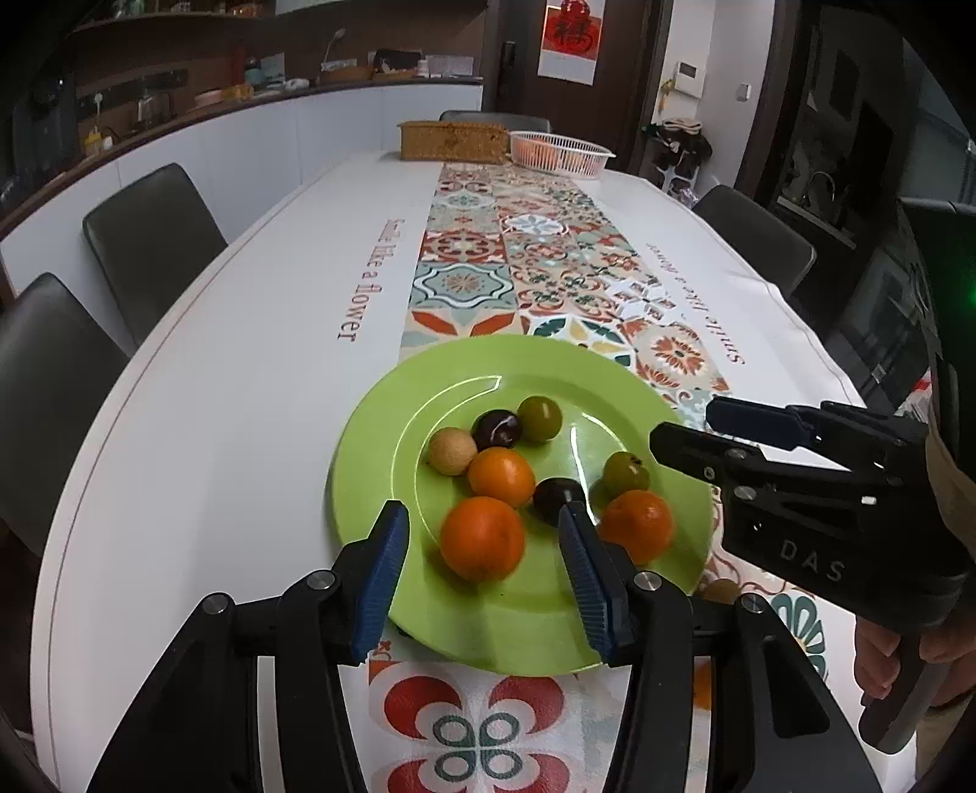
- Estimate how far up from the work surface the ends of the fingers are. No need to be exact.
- The tips are 68 mm up.
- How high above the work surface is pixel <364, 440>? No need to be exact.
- It's 20 mm up.
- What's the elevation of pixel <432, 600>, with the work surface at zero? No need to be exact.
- It's 16 mm up.
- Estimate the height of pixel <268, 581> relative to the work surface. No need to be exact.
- It's 0 mm up.
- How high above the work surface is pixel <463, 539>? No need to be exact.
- Its height is 37 mm.
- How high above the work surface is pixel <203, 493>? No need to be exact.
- It's 0 mm up.
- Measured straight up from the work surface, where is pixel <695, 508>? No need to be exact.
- It's 19 mm up.
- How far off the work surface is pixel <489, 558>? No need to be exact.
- Its height is 35 mm.
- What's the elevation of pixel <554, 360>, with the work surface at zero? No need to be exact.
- Its height is 18 mm.
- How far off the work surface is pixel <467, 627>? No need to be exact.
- It's 17 mm up.
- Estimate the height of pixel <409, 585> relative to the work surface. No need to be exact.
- Its height is 17 mm.
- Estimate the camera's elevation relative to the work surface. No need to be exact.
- The camera is at 190 mm.
